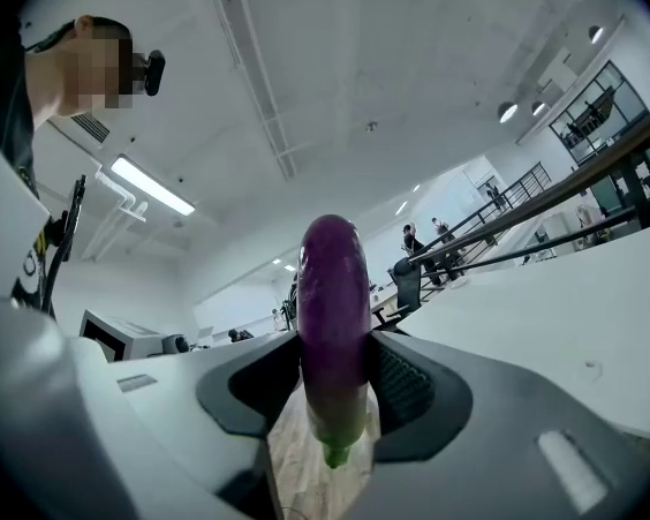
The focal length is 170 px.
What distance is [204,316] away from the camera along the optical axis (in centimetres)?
302.9

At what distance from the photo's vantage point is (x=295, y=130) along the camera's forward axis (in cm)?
229.0

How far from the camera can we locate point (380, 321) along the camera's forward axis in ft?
6.454

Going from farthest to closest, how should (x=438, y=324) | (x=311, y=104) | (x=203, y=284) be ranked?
(x=203, y=284), (x=311, y=104), (x=438, y=324)

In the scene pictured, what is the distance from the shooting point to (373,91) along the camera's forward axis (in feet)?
6.726

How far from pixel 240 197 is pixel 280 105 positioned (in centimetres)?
175.1

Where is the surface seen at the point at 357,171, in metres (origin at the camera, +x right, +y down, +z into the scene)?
(0.631, -1.737, 3.112)

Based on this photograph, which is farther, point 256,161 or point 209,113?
point 256,161

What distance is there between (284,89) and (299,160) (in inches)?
53.17

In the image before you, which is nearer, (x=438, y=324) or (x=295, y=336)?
(x=295, y=336)

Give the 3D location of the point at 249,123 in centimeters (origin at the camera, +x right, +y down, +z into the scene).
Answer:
(-103.1, -177.6, 183.6)

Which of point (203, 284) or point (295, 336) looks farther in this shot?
point (203, 284)

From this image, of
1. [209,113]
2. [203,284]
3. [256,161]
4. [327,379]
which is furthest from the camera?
[203,284]

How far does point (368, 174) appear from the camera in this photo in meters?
3.106

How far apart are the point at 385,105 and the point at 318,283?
379.6 cm

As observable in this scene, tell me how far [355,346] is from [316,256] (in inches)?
2.39

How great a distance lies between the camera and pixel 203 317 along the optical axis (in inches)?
117.81

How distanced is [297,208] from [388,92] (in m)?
2.677

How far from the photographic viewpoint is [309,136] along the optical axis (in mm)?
2492

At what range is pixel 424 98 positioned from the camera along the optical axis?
241.0 centimetres

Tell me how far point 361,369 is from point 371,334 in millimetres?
24

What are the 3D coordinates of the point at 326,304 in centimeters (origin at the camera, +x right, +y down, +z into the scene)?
(0.1, 2.7, 10.2)

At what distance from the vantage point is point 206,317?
3.075m
